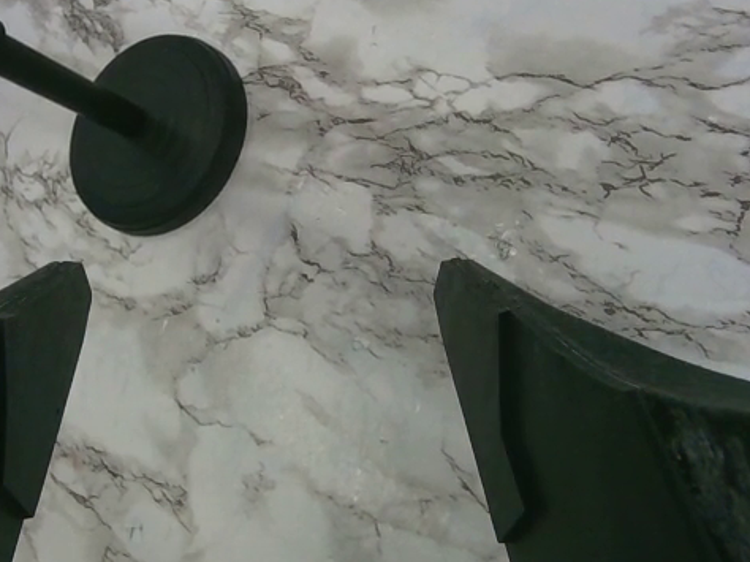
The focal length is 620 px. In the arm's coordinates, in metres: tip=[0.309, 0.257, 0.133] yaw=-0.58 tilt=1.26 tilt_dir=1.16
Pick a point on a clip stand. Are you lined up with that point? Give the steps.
Clip stand: pixel (160, 127)
Where the gripper would land if lowered vertically: (409, 333)
Gap right in the image: about -0.115 m
Gap up in the image: about 0.109 m
Image right, in the arm's axes = (cos(yaw), sin(yaw)) = (cos(-0.58), sin(-0.58)) = (0.836, -0.548)
Image up, in the arm's axes = (-sin(yaw), cos(yaw)) = (0.548, 0.836)
Move = gap right * image right + gap up * image up = -0.115 * (0.836, -0.548) + 0.109 * (0.548, 0.836) = (-0.036, 0.154) m
Goal = tip + move = (0.309, 0.257) + (-0.036, 0.154) = (0.273, 0.411) m
Length of the move = sqrt((-0.036)^2 + 0.154^2) = 0.158 m
Lined up (within 0.02 m)? 0.158 >= 0.02, so no
